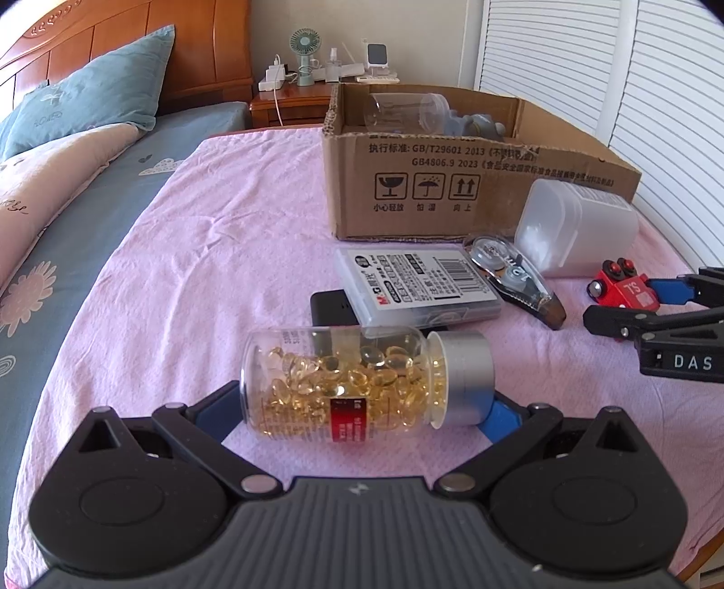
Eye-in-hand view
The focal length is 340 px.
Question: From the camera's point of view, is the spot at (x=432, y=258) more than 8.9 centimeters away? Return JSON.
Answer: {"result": true}

